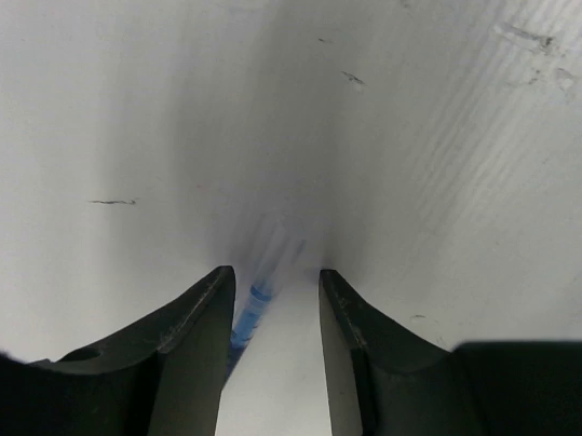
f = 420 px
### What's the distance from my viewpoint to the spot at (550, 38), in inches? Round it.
4

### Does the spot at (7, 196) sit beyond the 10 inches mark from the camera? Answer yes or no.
no

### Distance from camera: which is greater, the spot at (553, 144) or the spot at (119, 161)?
spot at (119, 161)

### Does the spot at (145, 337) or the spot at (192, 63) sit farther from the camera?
spot at (192, 63)

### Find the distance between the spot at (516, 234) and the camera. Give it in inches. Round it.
5

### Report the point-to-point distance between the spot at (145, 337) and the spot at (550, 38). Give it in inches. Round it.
4

